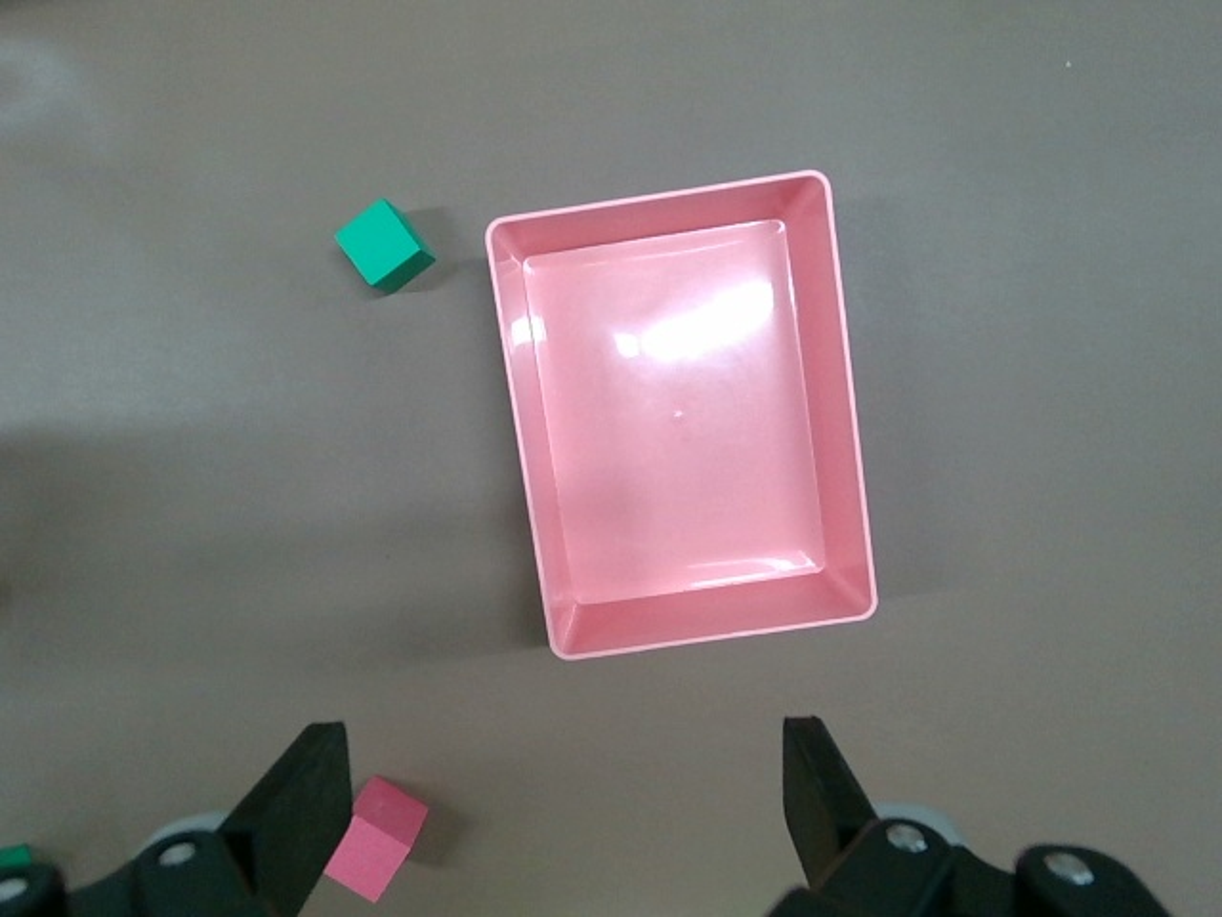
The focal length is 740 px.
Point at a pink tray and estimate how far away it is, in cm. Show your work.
Pixel: (854, 476)
Edge pixels: (655, 196), (720, 638)
Apparent size = √((720 − 655)² + (638 − 196)²) = 447 px
True size ≈ 32.0 cm
Distance from the camera = focal length × true size ÷ apparent size = 740 × 32.0 ÷ 447 = 53.0 cm
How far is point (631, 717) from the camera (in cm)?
64.8
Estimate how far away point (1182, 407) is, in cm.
60.7
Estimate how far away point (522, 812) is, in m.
0.66
